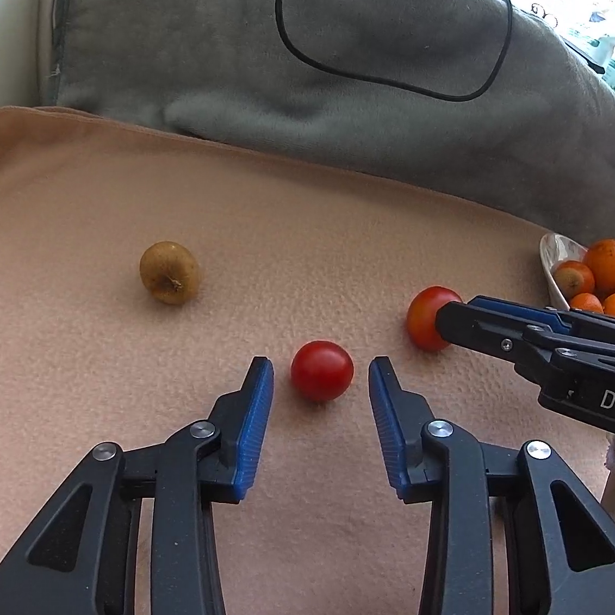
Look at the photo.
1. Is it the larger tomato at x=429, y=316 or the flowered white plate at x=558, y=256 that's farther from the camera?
flowered white plate
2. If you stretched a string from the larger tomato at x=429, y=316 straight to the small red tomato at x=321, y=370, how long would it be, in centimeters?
6.4
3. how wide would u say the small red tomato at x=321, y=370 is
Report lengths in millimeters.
25
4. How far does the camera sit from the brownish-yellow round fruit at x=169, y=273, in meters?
0.130
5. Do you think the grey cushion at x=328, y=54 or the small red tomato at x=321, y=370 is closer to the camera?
small red tomato
